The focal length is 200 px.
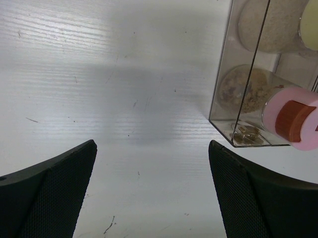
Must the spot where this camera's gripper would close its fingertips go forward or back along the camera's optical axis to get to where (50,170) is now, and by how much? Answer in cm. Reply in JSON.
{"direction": "back", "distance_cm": 6.1}

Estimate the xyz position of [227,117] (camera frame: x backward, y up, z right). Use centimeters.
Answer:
(-25.6, 0.5, 9.0)

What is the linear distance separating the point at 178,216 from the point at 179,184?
0.068 meters

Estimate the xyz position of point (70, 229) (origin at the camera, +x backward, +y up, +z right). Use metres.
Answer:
(-0.107, -0.061, -0.049)

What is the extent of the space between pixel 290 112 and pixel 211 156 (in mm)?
72

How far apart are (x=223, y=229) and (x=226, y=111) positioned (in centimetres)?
24.0

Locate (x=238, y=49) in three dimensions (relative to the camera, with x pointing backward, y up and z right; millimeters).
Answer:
(-226, 83, 93)

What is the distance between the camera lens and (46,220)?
3.37 inches

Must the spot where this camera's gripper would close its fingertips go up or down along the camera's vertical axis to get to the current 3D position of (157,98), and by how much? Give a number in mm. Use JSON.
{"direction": "up", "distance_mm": 43}

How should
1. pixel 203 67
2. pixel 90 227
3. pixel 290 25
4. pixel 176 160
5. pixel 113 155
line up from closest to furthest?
pixel 290 25 < pixel 203 67 < pixel 113 155 < pixel 176 160 < pixel 90 227

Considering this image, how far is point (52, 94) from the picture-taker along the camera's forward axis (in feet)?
0.684

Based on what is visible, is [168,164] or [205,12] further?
[168,164]

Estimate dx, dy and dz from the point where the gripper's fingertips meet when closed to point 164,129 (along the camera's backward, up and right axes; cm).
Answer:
(-10.1, 0.6, 1.3)

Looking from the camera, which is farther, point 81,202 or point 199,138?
point 199,138

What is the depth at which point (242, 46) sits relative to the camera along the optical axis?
0.741ft

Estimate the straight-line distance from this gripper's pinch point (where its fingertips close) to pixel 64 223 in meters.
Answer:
0.075

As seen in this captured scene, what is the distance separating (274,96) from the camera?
0.165 meters

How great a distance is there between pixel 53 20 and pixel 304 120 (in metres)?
0.232

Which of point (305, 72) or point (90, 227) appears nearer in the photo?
point (305, 72)

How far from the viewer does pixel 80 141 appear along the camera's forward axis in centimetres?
23.6

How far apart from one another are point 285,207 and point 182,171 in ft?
0.761

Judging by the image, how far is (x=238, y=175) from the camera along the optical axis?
9.1 centimetres

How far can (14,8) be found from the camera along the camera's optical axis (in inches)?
6.84

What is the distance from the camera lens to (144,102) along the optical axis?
23.1cm

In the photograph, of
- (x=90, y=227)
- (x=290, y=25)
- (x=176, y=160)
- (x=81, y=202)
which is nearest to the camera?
(x=81, y=202)

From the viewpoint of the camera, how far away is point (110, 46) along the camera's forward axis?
20.0 cm

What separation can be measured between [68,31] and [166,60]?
0.335 feet
